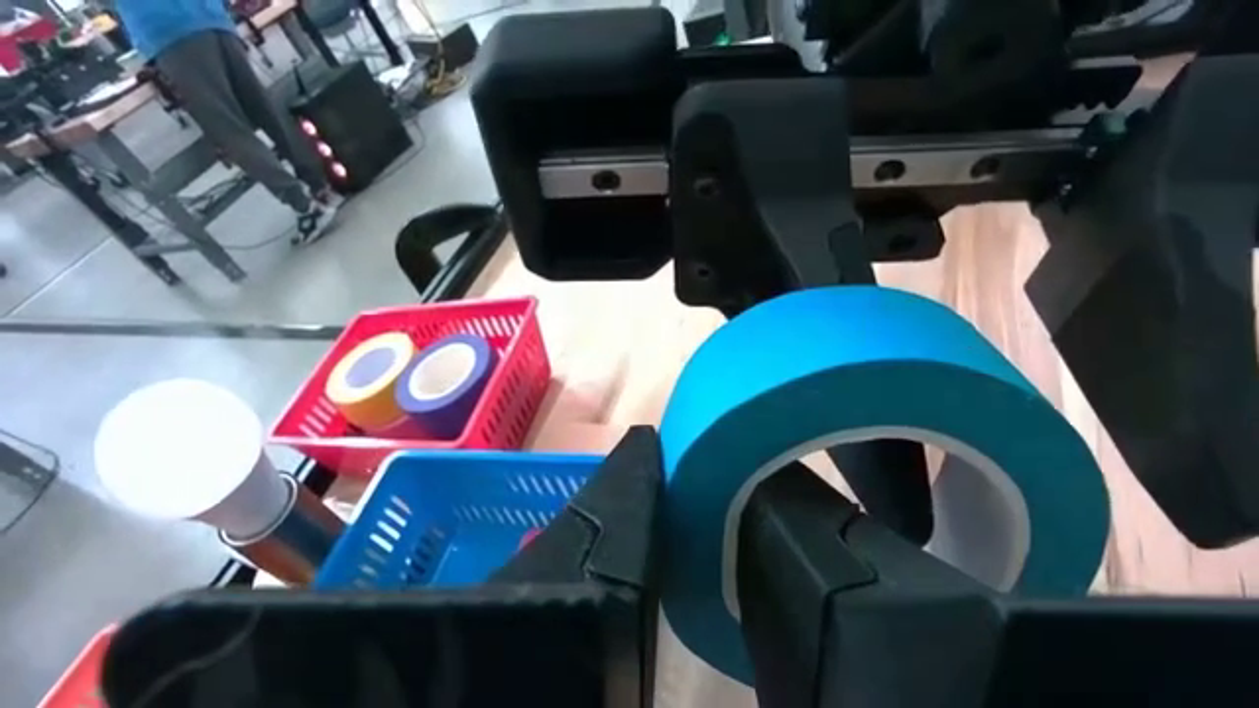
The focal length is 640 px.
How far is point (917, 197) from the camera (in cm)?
14.7
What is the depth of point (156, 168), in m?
2.679
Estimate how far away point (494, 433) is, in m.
0.349
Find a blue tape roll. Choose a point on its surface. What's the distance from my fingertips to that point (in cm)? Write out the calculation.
Where the fingertips would meet: at (693, 471), depth: about 11.0 cm
Blue tape roll: at (443, 382), depth: about 36.4 cm
Ahead = object depth - fingertip depth = 36.4 - 11.0 = 25.4 cm
Right of the fingertips: about -11.9 cm
Down from the fingertips: about -0.6 cm
Straight-line distance = sqrt(ahead^2 + right^2 + down^2) = sqrt(25.4^2 + (-11.9)^2 + (-0.6)^2) = 28.1 cm
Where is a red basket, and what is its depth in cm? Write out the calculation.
Location: (453, 317)
Edge pixels: (286, 410), (546, 359)
Size in pixels = sqrt((546 - 286)^2 + (410 - 359)^2) = 265 px
True size: about 16.6 cm
Distance from the camera = focal length * true size / size in pixels = 640 * 16.6 / 265 = 40.1 cm
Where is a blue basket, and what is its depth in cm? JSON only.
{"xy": [457, 502], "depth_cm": 33.4}
